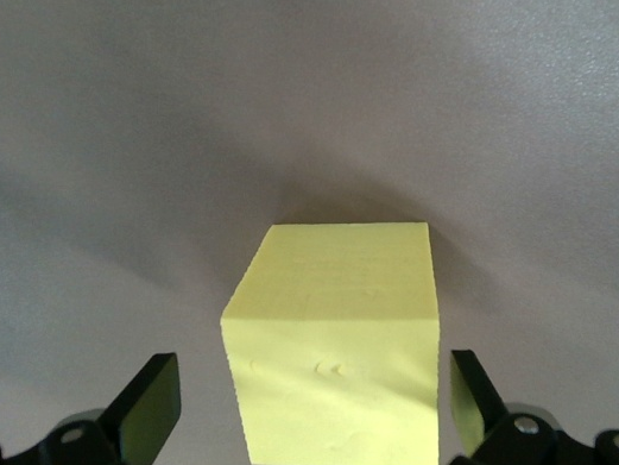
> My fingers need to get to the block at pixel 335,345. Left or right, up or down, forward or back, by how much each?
right by 0.3 inches, then up by 0.8 inches, then back by 1.2 inches
